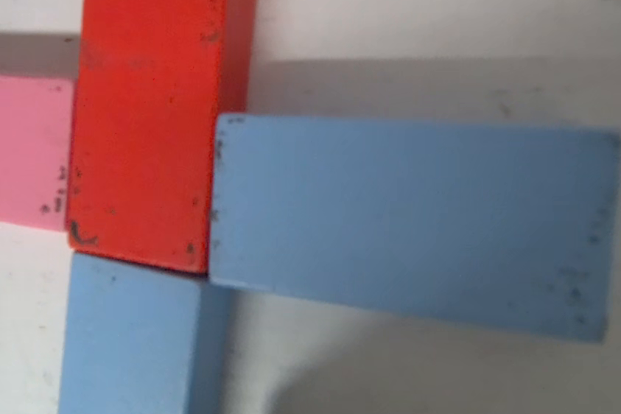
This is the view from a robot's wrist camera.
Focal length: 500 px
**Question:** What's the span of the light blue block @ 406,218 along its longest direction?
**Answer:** 5.9 cm

